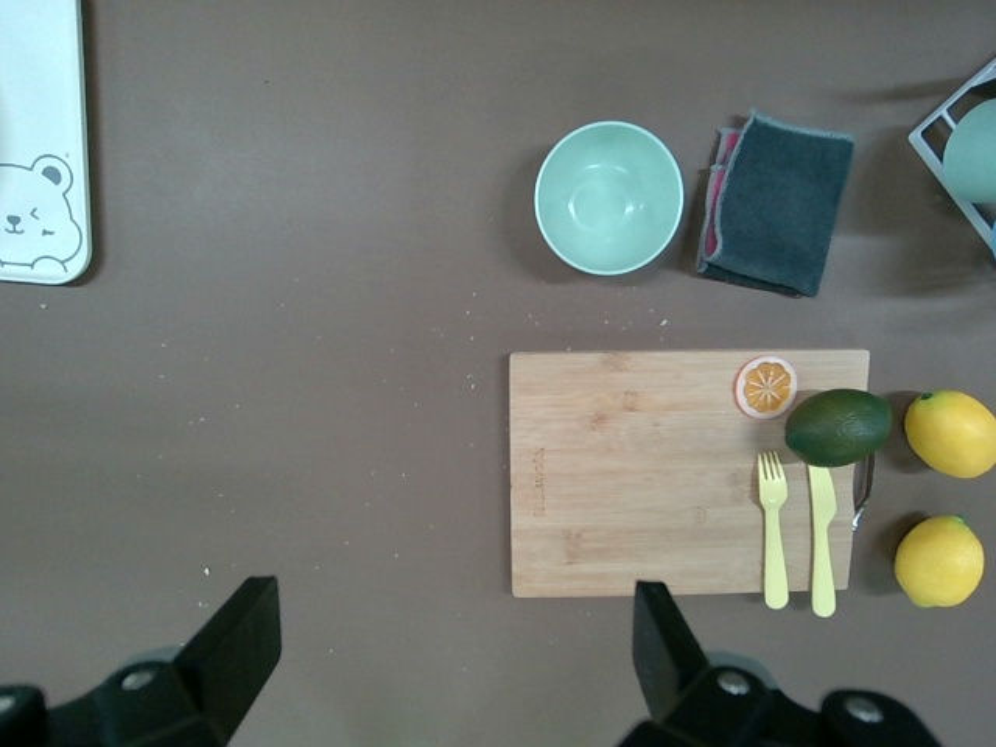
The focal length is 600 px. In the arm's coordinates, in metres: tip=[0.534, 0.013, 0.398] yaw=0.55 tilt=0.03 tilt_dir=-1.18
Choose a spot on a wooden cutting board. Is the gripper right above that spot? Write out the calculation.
Wooden cutting board: pixel (634, 444)
Going straight down, the gripper lands at: (487, 379)
Gap right in the picture ≈ 0.134 m
Gap up in the picture ≈ -0.061 m
Picture right, in the arm's axes = (cos(yaw), sin(yaw)) = (cos(0.55), sin(0.55)) = (0.853, 0.523)
Picture up, in the arm's axes = (-sin(yaw), cos(yaw)) = (-0.523, 0.853)
Move = gap right × picture right + gap up × picture up = 0.134 × (0.853, 0.523) + (-0.061) × (-0.523, 0.853) = (0.146, 0.018) m
New position = tip + move = (0.534, 0.013) + (0.146, 0.018) = (0.680, 0.031) m
Length of the move = √(0.146² + 0.018²) = 0.147 m
Lined up (within 0.02 m)? 0.147 ≥ 0.02, so no
